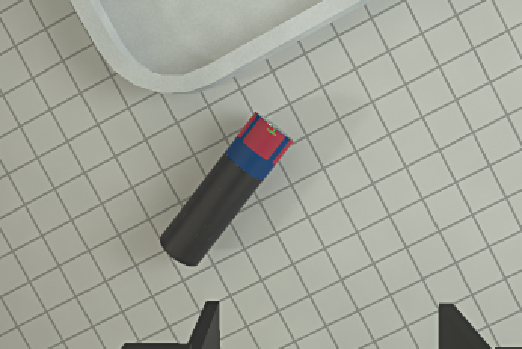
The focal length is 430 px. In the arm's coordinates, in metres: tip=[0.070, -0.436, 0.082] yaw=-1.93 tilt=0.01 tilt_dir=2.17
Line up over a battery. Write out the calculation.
Battery: pixel (225, 191)
Spot straight below the gripper: (312, 242)
Offset right in the image ≈ -0.037 m
Offset up in the image ≈ 0.028 m
Image right, in the arm's axes = (cos(yaw), sin(yaw)) = (cos(-1.93), sin(-1.93)) = (-0.352, -0.936)
Image up, in the arm's axes = (-sin(yaw), cos(yaw)) = (0.936, -0.352)
Move = offset right × image right + offset up × image up = -0.037 × (-0.352, -0.936) + 0.028 × (0.936, -0.352) = (0.039, 0.025) m
New position = tip + move = (0.070, -0.436) + (0.039, 0.025) = (0.109, -0.411) m
Length of the move = √(0.039² + 0.025²) = 0.046 m
Lined up already (within 0.02 m)? 0.046 ≥ 0.02, so no
